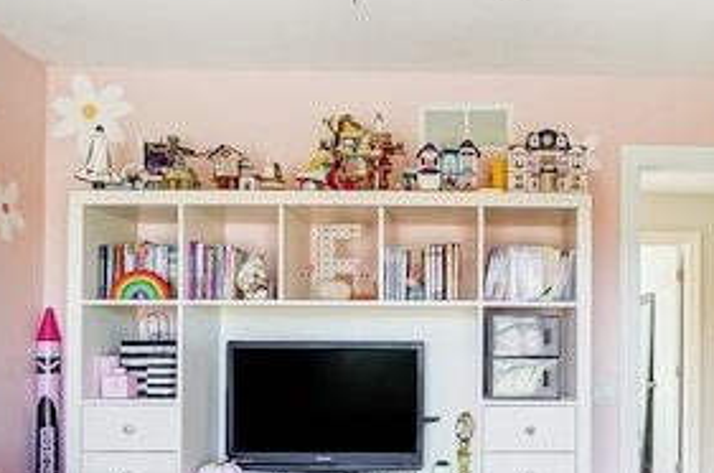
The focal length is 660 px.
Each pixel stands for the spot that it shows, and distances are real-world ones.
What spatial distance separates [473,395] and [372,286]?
0.61 metres

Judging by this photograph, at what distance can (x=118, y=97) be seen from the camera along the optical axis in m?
3.07

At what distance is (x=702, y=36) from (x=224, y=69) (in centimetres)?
188

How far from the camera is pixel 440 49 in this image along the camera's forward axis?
8.63 feet

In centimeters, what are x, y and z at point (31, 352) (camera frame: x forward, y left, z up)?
(287, 122, -48)

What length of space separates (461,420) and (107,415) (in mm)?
1290

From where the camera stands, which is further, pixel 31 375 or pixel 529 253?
pixel 31 375

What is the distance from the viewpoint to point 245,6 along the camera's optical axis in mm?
2461

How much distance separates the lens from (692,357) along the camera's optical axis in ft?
14.5

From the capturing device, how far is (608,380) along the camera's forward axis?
2557 mm

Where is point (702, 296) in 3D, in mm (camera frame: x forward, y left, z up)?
(4473, -2540, -421)

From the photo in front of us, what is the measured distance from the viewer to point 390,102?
2.88m

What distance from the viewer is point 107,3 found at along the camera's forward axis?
2.54 meters

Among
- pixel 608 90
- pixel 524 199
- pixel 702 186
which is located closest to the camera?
pixel 524 199

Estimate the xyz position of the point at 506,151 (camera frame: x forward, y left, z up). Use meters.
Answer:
(2.59, -0.60, 0.32)

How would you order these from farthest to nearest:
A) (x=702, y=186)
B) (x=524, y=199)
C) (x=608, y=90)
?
1. (x=702, y=186)
2. (x=608, y=90)
3. (x=524, y=199)

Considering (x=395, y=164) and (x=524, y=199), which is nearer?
(x=524, y=199)

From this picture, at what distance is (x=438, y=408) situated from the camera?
264cm

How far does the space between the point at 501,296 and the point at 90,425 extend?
1.55 m

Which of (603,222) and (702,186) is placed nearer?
(603,222)

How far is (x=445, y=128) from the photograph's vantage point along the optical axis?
2847 mm

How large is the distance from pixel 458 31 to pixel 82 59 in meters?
1.52

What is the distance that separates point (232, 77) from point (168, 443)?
148 cm
